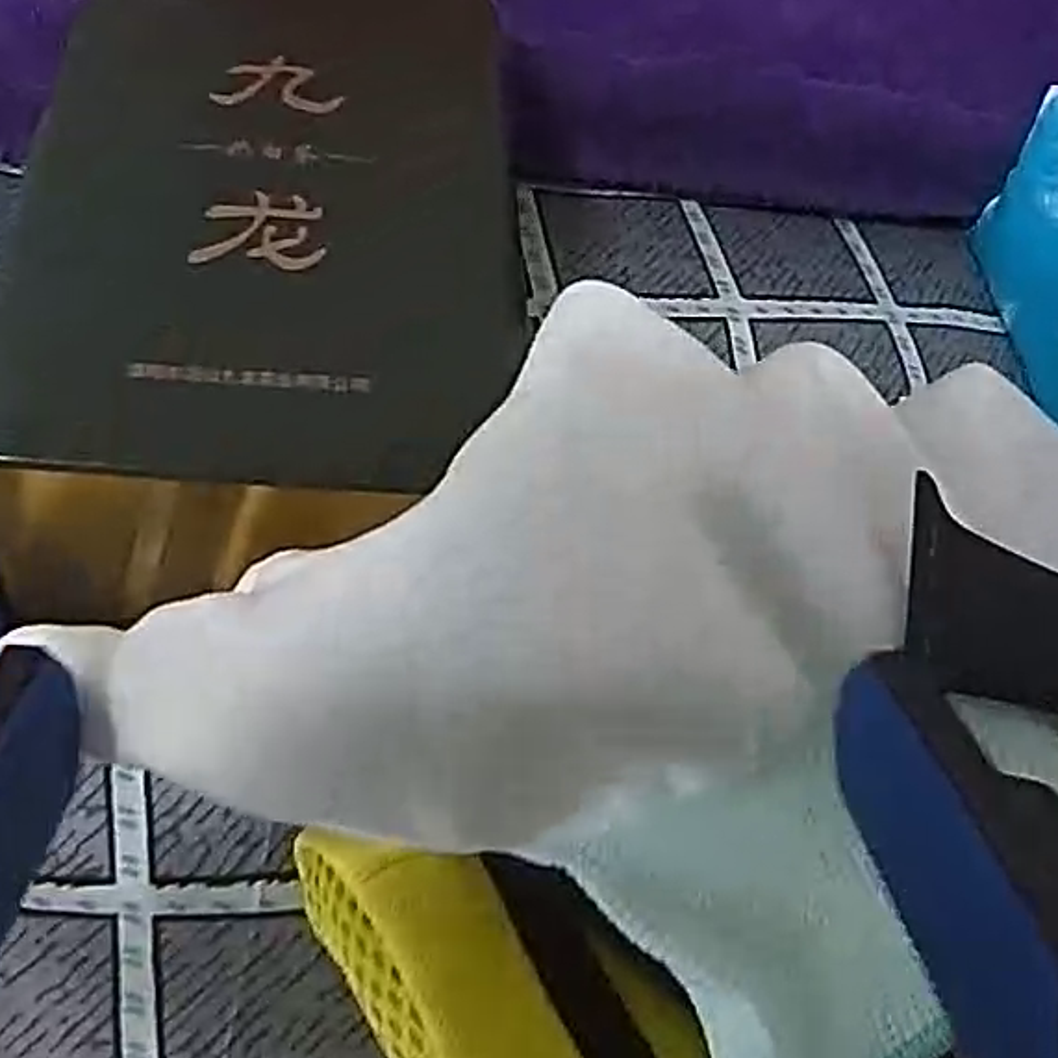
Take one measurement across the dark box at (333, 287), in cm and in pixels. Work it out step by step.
True size ≈ 7.4 cm
Endpoints: (1, 271), (523, 297)
Apparent size = √((523 − 1)² + (297 − 271)²) = 523 px
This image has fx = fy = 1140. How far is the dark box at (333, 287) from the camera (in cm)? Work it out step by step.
Distance = focal length × true size / apparent size = 1140 × 7.4 / 523 = 16.1 cm
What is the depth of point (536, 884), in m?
0.149
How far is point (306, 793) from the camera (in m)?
0.112
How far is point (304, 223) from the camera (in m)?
0.161
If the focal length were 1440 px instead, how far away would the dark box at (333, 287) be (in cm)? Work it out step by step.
Distance = focal length × true size / apparent size = 1440 × 7.4 / 523 = 20.4 cm
